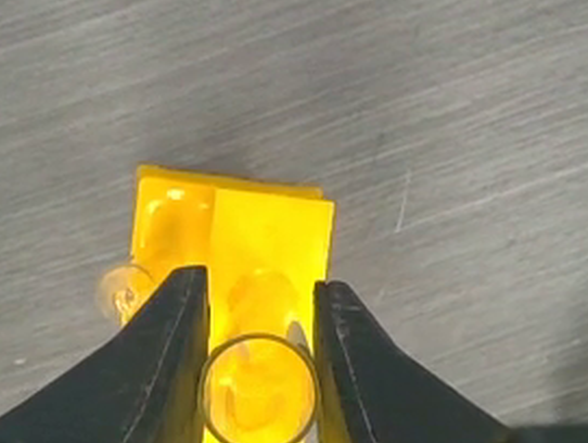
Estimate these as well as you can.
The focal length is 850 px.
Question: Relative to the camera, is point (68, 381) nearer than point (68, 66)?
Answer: Yes

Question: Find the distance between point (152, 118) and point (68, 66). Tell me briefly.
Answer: As the crow flies, point (152, 118) to point (68, 66) is 0.042 m.

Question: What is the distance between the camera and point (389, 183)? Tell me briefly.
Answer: Along the camera's viewing axis, point (389, 183) is 0.367 m out.

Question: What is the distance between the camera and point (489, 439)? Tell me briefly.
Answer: Point (489, 439) lies at roughly 0.081 m from the camera.

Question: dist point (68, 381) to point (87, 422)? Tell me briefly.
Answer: Point (87, 422) lies at a distance from point (68, 381) of about 0.013 m.

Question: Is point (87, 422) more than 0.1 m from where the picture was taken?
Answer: No

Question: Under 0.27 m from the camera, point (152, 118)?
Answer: No

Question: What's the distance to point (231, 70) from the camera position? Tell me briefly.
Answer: Point (231, 70) lies at roughly 0.362 m from the camera.

